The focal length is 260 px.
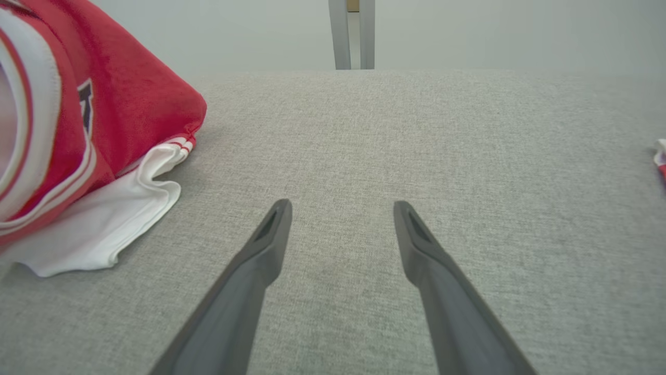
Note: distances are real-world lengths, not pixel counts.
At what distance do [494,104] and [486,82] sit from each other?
56mm

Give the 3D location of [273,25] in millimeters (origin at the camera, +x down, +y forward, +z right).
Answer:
(-372, 594, -133)

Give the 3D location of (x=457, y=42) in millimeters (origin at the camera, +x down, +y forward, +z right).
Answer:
(-301, 535, 268)

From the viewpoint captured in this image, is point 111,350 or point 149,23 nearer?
point 111,350

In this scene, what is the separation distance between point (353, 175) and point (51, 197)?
179 millimetres

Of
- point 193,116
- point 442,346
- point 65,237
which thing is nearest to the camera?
point 442,346

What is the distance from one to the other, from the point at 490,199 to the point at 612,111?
0.577ft

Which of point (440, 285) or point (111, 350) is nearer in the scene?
point (440, 285)

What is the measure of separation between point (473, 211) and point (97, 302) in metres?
0.22

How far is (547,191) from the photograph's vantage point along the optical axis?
152 millimetres

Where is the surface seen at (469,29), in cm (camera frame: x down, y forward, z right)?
(-31.7, 51.4, 28.3)

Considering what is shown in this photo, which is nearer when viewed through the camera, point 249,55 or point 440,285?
point 440,285

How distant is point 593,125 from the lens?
0.20 metres

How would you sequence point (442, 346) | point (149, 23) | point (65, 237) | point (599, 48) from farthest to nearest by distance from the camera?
point (149, 23), point (599, 48), point (65, 237), point (442, 346)

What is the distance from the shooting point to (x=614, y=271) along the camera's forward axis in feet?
0.38

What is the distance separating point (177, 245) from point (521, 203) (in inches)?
8.13

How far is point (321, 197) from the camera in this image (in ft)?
0.55

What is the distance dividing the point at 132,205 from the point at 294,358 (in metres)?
0.15

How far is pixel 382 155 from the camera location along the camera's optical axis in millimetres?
187

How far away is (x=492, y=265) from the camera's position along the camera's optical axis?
12.5cm

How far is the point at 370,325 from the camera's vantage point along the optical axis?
114 mm

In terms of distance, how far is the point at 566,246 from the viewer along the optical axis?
128 millimetres

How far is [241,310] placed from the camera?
0.07m
